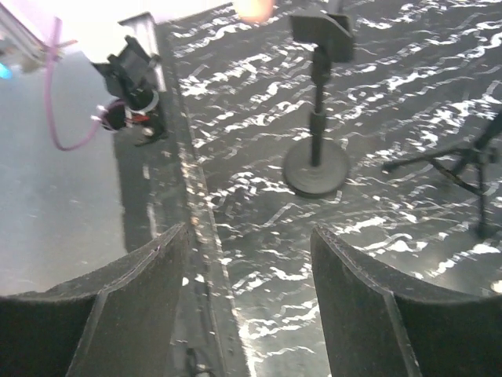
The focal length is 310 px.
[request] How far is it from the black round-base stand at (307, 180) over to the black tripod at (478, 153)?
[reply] 0.227 metres
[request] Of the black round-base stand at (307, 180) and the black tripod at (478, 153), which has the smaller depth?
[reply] the black tripod
